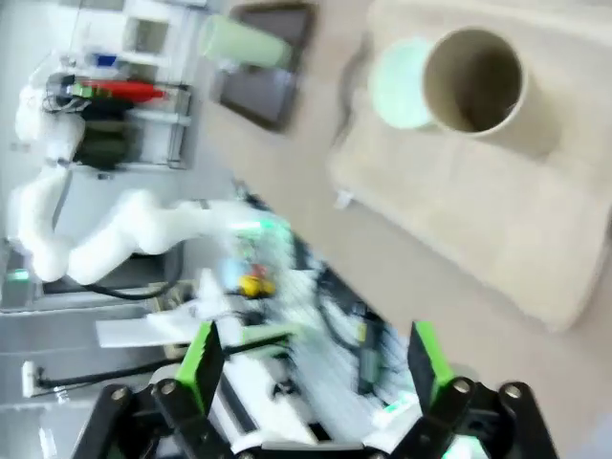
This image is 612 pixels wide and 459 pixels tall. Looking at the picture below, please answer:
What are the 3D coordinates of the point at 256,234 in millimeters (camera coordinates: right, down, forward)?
(-164, -9, 1058)

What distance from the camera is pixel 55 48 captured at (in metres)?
2.743

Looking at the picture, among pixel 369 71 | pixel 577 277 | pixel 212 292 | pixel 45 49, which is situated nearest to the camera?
pixel 577 277

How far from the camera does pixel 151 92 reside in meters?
3.512

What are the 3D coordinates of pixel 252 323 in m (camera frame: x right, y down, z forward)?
(-0.181, 0.273, 1.066)

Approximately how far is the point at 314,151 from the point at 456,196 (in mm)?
303

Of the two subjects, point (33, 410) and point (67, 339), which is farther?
point (67, 339)

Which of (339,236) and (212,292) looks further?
(212,292)

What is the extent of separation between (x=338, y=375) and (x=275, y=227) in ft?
1.489

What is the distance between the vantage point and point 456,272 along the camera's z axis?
0.402 m

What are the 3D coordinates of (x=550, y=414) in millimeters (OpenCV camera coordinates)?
(273, 201, 289)

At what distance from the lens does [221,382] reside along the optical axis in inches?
52.20

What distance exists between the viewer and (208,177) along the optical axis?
3.366 meters

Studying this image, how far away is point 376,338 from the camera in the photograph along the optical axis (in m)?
0.680

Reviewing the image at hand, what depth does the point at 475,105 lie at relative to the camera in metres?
0.279

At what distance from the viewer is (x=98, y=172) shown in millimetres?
3651

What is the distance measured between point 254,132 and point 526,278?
2.161 feet

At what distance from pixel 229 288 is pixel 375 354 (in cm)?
64.8

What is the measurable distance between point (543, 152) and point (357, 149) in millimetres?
274

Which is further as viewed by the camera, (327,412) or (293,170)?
(327,412)

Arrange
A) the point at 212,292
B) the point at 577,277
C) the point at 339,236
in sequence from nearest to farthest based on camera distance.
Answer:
the point at 577,277, the point at 339,236, the point at 212,292

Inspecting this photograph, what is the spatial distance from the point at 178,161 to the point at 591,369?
178.11 inches

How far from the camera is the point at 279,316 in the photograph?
102.1 cm
